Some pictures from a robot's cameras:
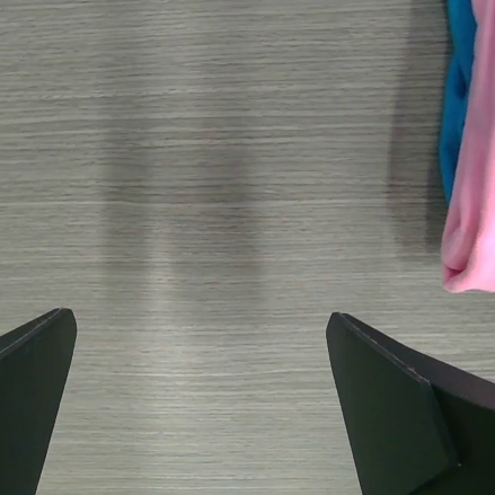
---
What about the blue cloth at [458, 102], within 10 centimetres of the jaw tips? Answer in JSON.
{"value": false}
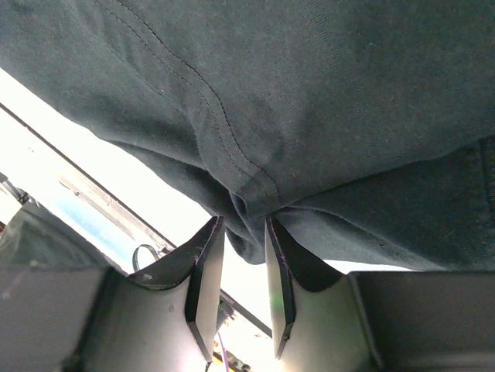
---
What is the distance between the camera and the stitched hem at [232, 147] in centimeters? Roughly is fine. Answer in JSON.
{"value_cm": 13}
